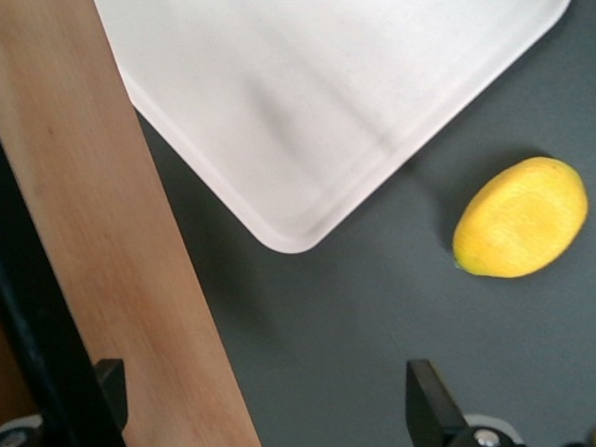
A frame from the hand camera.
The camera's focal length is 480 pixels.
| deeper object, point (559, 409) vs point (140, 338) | Point (559, 409). |
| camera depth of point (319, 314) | 15.0 inches. |
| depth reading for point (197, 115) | 14.3 inches. |
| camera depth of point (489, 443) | 3.7 inches. |
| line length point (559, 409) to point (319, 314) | 7.1 inches. |
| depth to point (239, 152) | 14.2 inches. |
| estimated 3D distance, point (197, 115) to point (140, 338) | 9.1 inches. |
